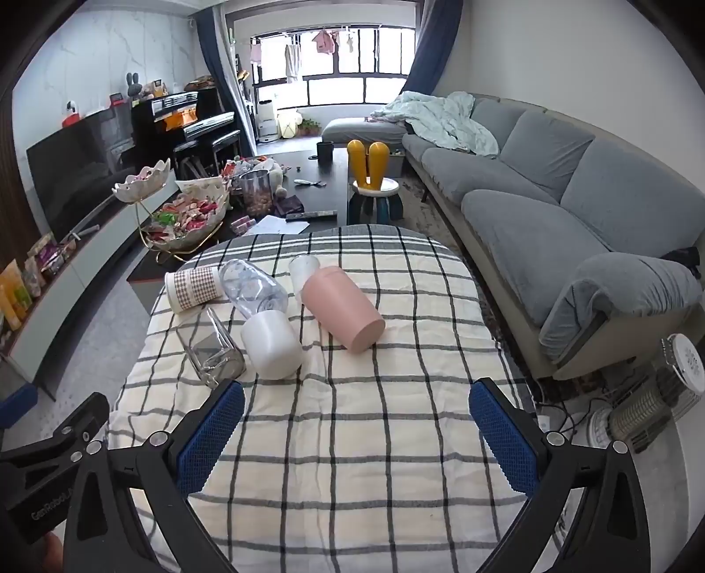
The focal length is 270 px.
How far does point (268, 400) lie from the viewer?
31.0 centimetres

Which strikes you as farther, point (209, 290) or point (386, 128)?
point (386, 128)

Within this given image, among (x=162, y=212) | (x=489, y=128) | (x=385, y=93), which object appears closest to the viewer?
(x=162, y=212)

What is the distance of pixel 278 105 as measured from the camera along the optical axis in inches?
145.05

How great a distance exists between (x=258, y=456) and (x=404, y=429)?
17.0 cm

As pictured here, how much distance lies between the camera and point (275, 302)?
0.368m

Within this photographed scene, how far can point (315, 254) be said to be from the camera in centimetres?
51.8

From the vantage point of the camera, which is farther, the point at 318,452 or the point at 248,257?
the point at 248,257

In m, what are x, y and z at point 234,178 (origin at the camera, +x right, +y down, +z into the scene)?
(-0.514, -0.526, 0.976)

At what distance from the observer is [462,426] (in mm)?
283

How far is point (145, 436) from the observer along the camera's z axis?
9.82 inches

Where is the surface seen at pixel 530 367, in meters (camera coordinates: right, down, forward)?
(0.539, 0.197, 0.701)

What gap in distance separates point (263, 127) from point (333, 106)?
1.286 m

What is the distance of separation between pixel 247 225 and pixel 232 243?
0.241 meters

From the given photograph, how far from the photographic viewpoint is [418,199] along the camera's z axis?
1888 millimetres

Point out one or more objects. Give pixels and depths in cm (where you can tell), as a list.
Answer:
- square clear glass (212, 351)
- houndstooth-patterned cup (194, 289): 38.8 cm
- grey sofa (551, 212): 93.2 cm
- clear round bottle-like cup (254, 289)
- pink cup (344, 313): 34.2 cm
- white cup (271, 348): 30.2 cm

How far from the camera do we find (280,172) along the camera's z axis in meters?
0.993

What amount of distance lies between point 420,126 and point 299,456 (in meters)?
2.360
